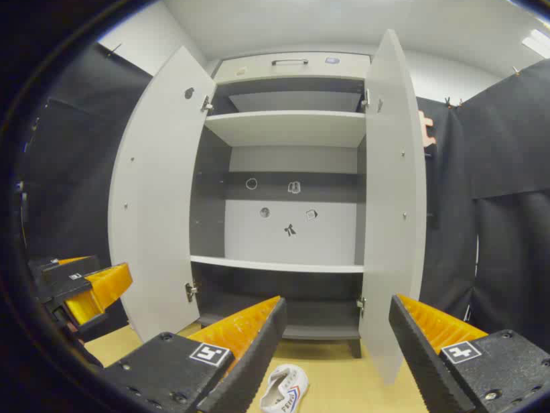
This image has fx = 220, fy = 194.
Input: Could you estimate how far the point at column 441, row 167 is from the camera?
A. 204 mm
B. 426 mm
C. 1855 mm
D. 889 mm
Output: D.
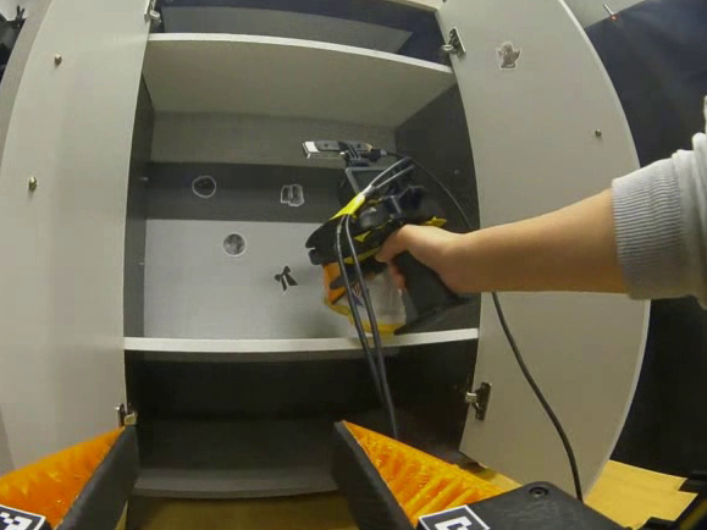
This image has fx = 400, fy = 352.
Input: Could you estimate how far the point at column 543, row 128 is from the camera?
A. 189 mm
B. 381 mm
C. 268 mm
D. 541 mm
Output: B.
